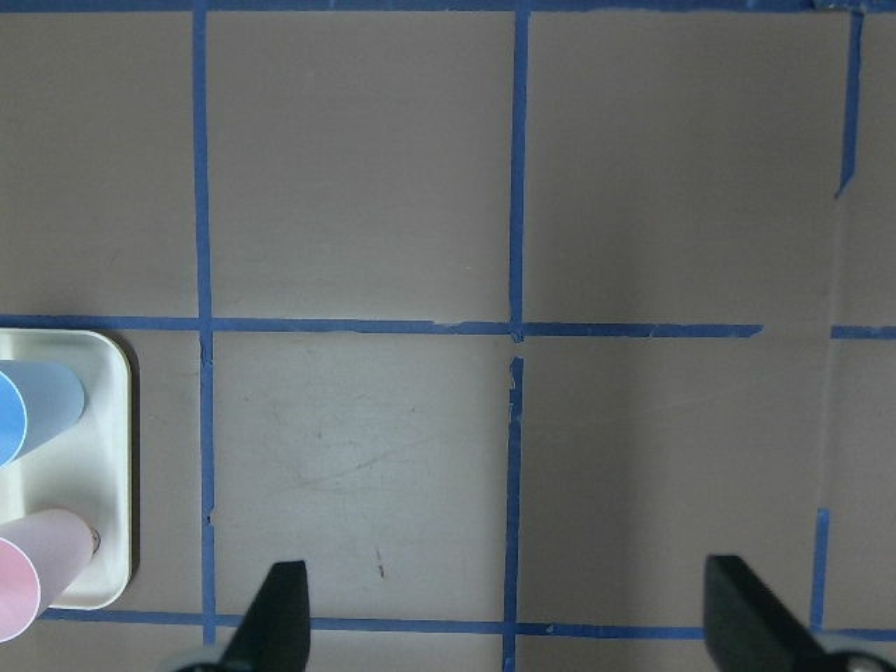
- whats the distance gripper tips -> the cup located at [42, 395]
- 41.3 cm.
